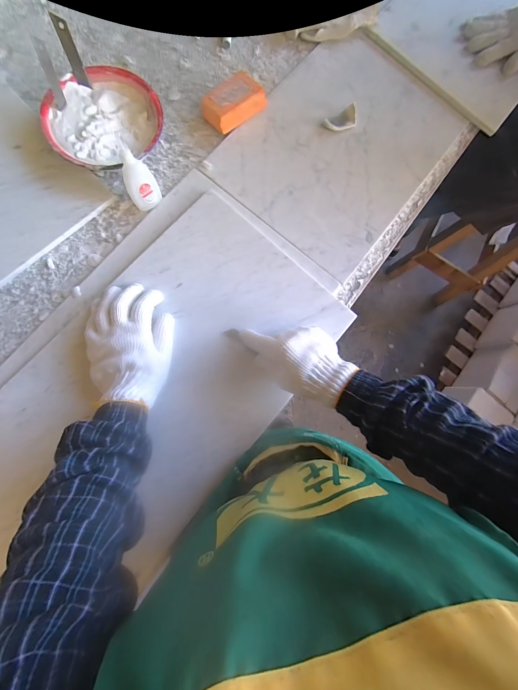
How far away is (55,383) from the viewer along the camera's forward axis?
0.391 m

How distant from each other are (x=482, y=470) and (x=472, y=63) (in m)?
0.706

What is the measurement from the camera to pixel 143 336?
373 mm

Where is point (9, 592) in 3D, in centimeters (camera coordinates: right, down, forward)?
(-16.7, 16.6, 19.3)

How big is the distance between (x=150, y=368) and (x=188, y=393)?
0.069 m

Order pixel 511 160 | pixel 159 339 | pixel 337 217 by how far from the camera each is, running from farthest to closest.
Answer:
pixel 511 160 → pixel 337 217 → pixel 159 339

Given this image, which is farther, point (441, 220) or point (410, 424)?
point (441, 220)

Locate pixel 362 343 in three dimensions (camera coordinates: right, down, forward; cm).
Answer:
(47.4, -0.7, 131.8)

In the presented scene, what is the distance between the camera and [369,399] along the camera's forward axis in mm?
315

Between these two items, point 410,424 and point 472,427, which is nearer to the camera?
point 472,427

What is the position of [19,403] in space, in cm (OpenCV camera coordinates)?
(-31.8, 7.8, 38.3)

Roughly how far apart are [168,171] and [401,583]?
56.3 cm

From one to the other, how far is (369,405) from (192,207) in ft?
1.249

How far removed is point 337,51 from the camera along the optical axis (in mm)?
509

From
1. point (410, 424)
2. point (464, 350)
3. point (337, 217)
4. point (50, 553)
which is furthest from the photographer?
point (464, 350)

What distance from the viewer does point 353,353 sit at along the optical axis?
130.0 centimetres

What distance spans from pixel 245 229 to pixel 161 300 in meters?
0.168

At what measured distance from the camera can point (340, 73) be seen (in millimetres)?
503

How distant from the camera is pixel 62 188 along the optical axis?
17.04 inches

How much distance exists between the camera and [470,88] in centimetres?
52.7

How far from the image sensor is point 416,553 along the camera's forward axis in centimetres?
17.4

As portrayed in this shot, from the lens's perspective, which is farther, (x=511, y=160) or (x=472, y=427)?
(x=511, y=160)

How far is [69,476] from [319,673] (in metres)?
0.238
